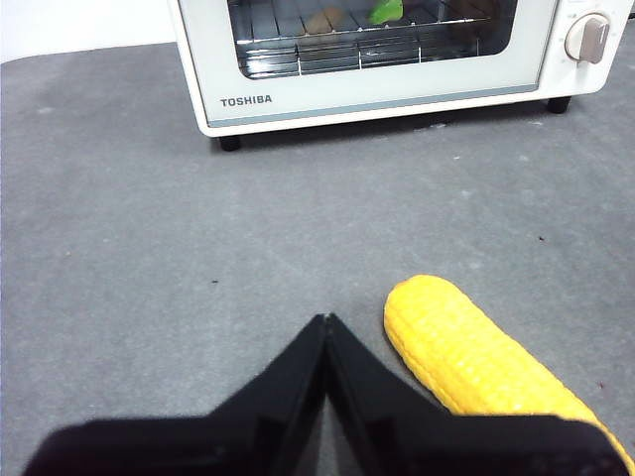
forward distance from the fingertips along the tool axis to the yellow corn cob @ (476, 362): 5.4cm
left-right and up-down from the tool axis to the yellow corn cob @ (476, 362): right by 6.2cm / down by 4.4cm
